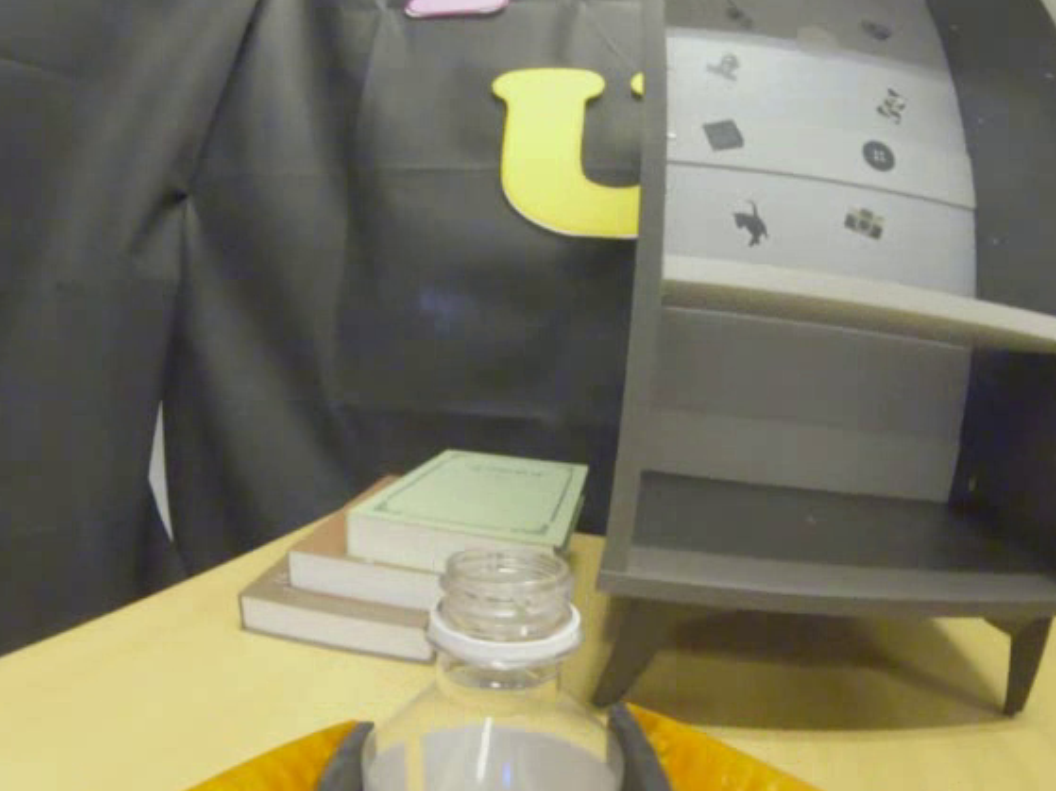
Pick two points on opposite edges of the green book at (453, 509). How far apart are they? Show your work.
Physical size ≈ 20.0 cm
Edge pixels: (352, 509), (579, 509)
Apparent size = 579 − 352 = 227 px
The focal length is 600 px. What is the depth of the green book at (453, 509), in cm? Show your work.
Depth = focal length × physical size / apparent size = 600 × 20.0 / 227 = 52.9 cm
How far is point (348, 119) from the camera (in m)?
0.858
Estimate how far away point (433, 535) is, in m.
0.469
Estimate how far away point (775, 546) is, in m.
0.407
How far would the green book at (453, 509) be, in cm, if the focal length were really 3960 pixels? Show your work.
Depth = focal length × physical size / apparent size = 3960 × 20.0 / 227 = 348.9 cm
